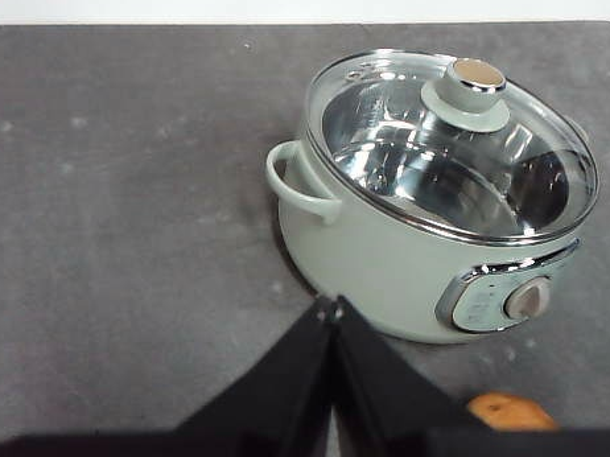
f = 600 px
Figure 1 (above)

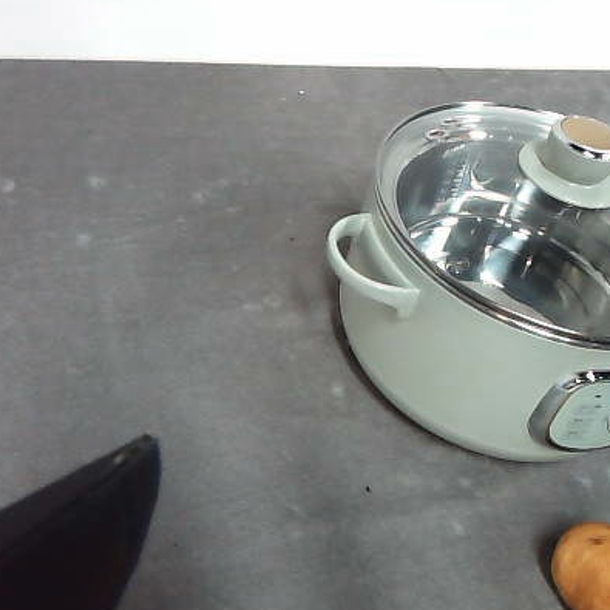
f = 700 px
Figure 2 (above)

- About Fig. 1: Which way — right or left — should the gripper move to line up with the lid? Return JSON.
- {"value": "right"}
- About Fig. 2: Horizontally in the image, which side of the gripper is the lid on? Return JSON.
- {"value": "right"}
